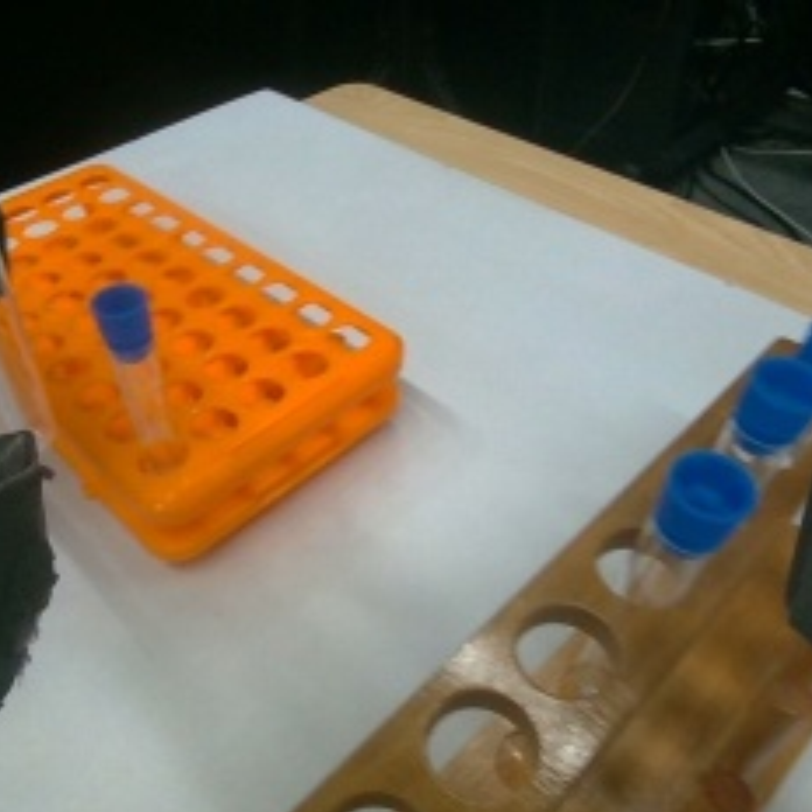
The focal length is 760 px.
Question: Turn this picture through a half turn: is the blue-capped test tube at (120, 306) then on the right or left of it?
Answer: Right.

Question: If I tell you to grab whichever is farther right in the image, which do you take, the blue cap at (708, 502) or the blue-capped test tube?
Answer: The blue cap.

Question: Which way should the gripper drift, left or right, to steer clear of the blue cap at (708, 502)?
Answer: Left.

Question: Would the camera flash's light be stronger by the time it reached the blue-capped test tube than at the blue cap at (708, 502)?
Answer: No.

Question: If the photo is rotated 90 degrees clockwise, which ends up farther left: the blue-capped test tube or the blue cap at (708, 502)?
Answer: The blue cap.

